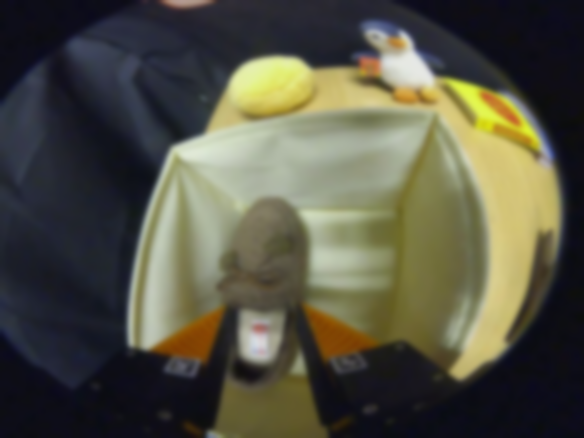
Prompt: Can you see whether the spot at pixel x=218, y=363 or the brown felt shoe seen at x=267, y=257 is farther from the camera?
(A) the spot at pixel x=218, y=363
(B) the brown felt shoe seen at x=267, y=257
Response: B

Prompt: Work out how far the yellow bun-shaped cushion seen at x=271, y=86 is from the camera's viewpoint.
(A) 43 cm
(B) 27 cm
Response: B

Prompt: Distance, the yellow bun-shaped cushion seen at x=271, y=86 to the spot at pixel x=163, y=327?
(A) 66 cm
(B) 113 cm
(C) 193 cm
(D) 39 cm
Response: D

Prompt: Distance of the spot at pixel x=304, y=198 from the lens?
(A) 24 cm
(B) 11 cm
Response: A

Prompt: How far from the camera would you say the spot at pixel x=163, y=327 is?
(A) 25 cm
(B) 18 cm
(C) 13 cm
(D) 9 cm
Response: C

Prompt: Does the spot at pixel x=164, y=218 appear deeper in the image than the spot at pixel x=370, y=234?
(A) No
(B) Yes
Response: A

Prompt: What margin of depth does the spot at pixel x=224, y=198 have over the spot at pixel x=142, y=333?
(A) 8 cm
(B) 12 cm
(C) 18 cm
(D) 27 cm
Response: B

